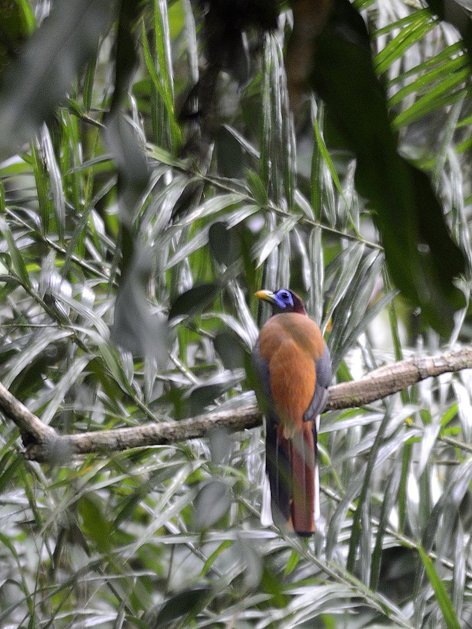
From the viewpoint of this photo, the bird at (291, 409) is 116.9 cm away.
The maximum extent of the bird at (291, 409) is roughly 27.0 cm.
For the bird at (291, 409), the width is 6.9 cm.
